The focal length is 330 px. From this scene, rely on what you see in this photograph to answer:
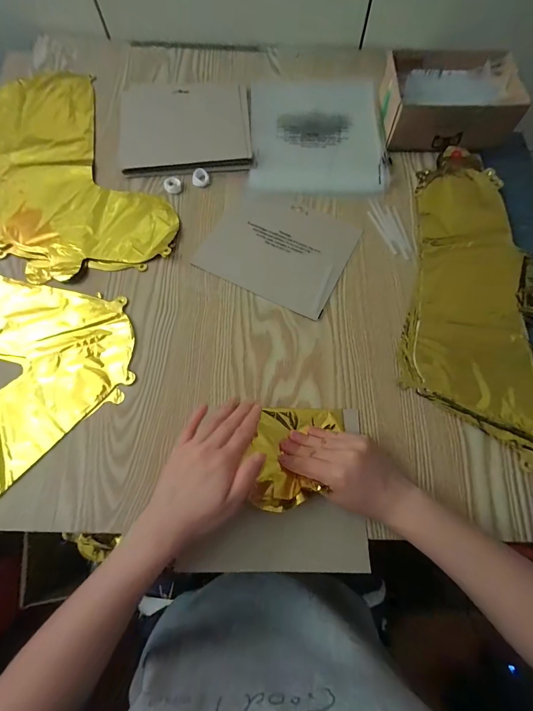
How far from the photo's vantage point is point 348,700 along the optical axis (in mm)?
215

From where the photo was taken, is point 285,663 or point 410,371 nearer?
point 285,663

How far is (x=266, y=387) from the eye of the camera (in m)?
0.403

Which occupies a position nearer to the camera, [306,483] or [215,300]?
[306,483]

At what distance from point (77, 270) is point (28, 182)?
18.4 cm

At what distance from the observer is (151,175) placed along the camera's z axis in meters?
0.515

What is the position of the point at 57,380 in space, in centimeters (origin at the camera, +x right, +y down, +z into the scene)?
(-25.2, 3.0, 40.2)

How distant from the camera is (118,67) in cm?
59.6

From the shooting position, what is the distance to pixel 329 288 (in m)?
0.446

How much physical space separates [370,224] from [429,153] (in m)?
0.172

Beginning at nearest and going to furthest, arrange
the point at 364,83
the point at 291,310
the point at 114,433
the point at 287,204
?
the point at 114,433
the point at 291,310
the point at 287,204
the point at 364,83

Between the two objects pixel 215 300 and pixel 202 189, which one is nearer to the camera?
pixel 215 300

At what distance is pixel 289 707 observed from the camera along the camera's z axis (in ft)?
0.708

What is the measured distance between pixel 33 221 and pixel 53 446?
0.321 meters

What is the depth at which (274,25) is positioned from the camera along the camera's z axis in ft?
2.046

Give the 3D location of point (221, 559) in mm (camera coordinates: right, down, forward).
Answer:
(-45, 202, 330)

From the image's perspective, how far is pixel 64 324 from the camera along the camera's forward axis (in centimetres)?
43.0

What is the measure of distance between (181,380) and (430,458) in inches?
11.94

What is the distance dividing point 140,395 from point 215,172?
1.163 ft

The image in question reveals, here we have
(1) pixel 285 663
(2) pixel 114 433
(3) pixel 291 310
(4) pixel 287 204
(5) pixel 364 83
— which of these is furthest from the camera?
(5) pixel 364 83

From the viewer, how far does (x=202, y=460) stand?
1.008 ft

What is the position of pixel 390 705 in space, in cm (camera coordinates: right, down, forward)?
(7.8, 22.0, 21.0)

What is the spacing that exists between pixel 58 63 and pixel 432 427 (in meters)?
0.858
